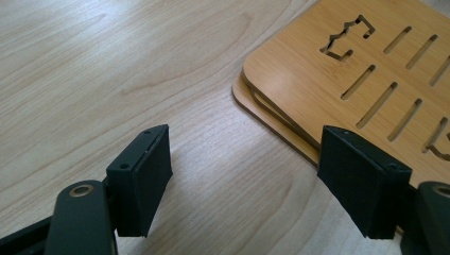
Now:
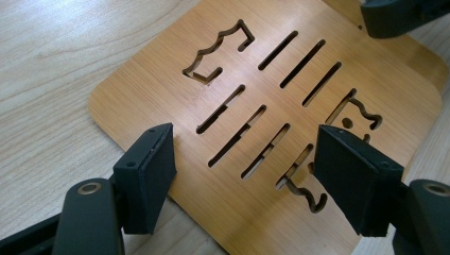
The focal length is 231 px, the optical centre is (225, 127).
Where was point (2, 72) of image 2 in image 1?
[92, 111]
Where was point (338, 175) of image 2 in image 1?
on the gripper
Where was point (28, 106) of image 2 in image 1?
[115, 143]
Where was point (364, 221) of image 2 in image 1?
on the gripper
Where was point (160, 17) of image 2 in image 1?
[228, 47]
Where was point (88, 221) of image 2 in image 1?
on the gripper
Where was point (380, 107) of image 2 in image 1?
out of view
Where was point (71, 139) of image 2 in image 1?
hidden
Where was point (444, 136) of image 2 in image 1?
out of view
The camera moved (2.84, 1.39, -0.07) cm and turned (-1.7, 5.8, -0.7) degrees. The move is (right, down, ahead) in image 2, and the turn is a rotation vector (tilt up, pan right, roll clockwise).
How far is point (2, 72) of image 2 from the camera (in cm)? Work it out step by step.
In image 1: (92, 111)
Lens distortion: small
With the camera's turn undone = (92, 111) rotated by (1.7, -5.8, 0.7) degrees = (59, 101)
Parallax in x = 59 − 2 = 57 px
Pixels from centre = 59 − 225 = -166 px
Depth = (focal length × move right − pixels from centre × move ahead) ÷ parallax = (231 × 2.84 − (-166) × (-0.07)) ÷ 57 = (656.04 − 11.62) ÷ 57 = 644.42 ÷ 57 = 11.3 cm
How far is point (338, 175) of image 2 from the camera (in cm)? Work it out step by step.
In image 1: it moves with the camera, so can't triangulate
Estimated depth ≈ 7.8 cm
